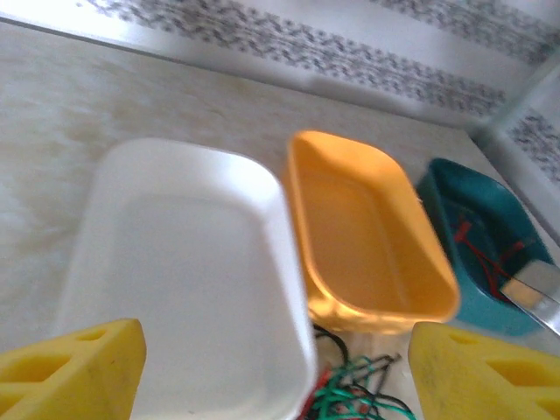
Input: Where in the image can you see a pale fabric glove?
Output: I'd need a view that shows the pale fabric glove, and this one doesn't.
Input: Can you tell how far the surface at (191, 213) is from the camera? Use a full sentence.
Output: The surface at (191, 213) lies at roughly 357 mm from the camera.
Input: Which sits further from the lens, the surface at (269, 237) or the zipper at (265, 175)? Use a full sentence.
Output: I can't tell, because I don't see any zipper.
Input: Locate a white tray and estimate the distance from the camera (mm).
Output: (176, 246), 327 mm
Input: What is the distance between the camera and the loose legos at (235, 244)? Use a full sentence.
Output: No loose legos in view, so I can't say.
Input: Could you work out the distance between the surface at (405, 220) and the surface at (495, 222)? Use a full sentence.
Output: The direct distance between the surface at (405, 220) and the surface at (495, 222) works out to 211 mm.
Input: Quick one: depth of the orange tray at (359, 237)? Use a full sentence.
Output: The camera's distance to the orange tray at (359, 237) comes out to 425 mm.
